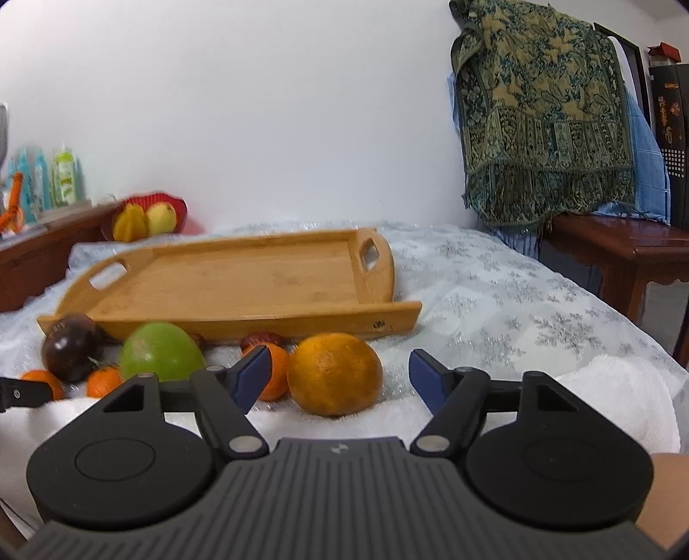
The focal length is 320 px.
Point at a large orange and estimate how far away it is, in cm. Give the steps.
Pixel: (336, 372)
Edge pixels: (287, 374), (382, 374)
Size in the image = 382 - 287 = 95 px
Physical size: about 4.8 cm
Depth = focal length * physical size / size in the image = 320 * 4.8 / 95 = 16.2 cm
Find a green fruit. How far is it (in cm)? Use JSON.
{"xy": [161, 349], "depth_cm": 15.7}
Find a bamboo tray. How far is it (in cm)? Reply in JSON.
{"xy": [288, 284], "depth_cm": 31.6}
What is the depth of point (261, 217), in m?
0.786
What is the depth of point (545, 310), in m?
0.261
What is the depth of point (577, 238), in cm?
51.0
